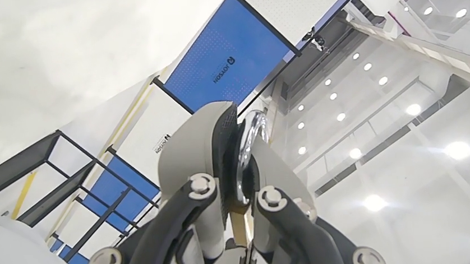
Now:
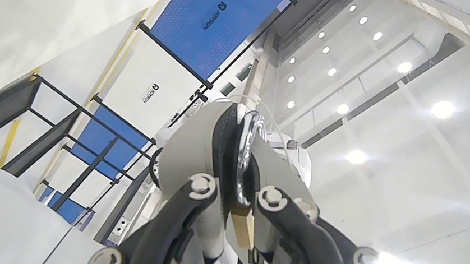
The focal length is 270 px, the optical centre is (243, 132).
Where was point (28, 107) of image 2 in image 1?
[46, 160]
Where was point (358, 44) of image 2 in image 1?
[365, 89]
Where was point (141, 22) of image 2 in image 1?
[155, 78]
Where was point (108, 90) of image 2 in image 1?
[122, 141]
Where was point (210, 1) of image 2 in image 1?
[220, 56]
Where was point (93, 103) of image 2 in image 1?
[107, 154]
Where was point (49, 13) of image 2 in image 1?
[77, 81]
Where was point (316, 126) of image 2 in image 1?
[329, 171]
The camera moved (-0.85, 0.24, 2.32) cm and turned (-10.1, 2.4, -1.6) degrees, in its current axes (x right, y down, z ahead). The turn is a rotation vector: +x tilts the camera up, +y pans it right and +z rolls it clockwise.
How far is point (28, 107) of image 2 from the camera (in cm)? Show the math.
Match in image 1: (46, 160)
Lens distortion: too large to triangulate
Depth by eye: about 221.1 cm
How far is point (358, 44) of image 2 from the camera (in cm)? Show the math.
Match in image 1: (365, 89)
Lens distortion: small
Without the rotation = (365, 89) rotated by (10.1, -2.4, 1.6) degrees = (358, 43)
Shift in y = 43 - 44 = -1 px, too small to triangulate
Depth by eye: about 1041.3 cm
